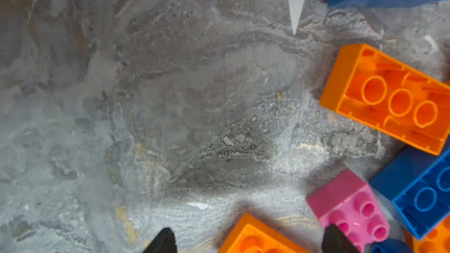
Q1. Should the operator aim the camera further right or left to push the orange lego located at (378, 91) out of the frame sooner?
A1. left

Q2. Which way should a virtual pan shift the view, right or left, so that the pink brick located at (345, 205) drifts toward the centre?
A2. right

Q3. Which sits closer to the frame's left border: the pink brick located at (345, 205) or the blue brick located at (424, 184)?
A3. the pink brick

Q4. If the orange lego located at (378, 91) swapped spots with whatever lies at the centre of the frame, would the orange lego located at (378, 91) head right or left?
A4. left

